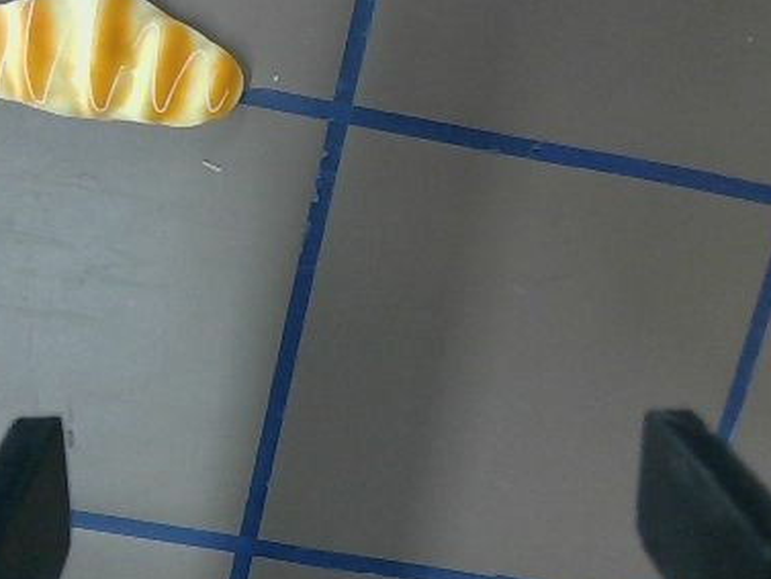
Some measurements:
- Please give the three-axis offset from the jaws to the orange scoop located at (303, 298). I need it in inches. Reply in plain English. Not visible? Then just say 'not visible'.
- not visible
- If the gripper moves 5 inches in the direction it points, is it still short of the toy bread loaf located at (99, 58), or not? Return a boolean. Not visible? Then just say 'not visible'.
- True.
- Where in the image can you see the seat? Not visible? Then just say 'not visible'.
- not visible
